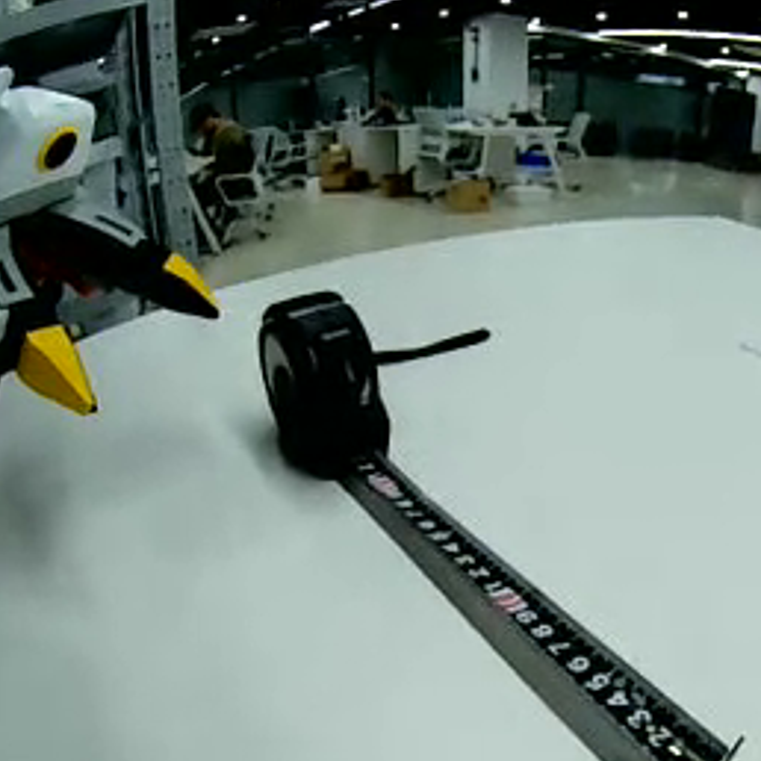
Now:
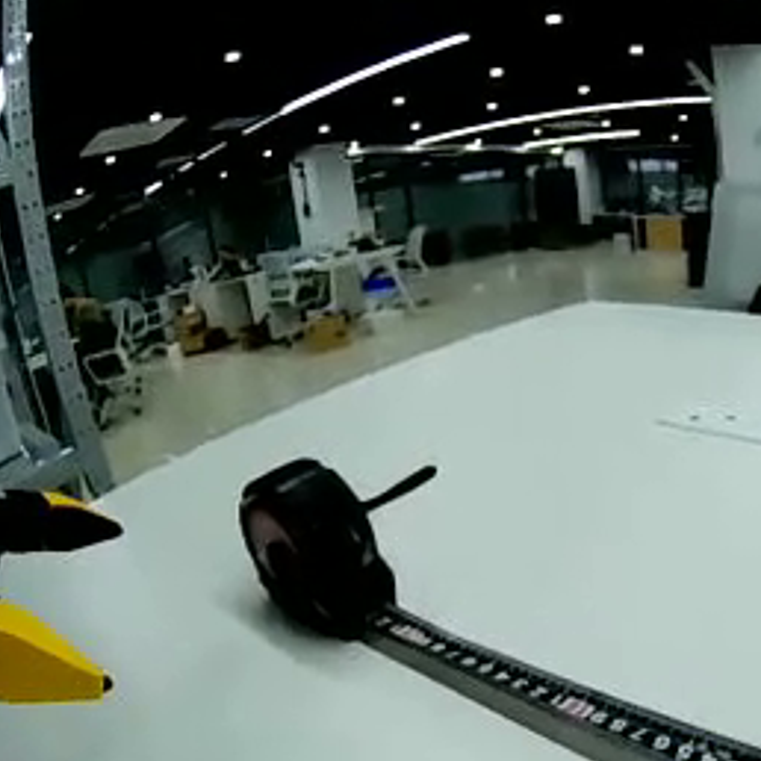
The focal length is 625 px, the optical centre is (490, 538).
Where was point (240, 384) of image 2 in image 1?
[371, 228]
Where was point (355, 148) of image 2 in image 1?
[535, 25]
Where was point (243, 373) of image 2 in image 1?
[377, 218]
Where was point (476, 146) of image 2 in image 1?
[660, 49]
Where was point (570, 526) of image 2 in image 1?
[599, 420]
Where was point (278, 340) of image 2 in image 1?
[420, 193]
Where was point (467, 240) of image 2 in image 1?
[634, 139]
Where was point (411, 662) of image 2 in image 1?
[377, 513]
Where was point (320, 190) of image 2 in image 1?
[491, 58]
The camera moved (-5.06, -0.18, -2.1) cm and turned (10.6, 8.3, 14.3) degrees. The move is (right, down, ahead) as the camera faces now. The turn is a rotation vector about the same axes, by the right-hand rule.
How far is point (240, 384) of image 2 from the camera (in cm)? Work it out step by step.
In image 1: (371, 228)
Lens distortion: too large to triangulate
Estimated depth ≈ 375.9 cm
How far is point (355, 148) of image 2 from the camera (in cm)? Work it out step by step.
In image 1: (535, 25)
Lens distortion: too large to triangulate
Estimated depth ≈ 506.1 cm
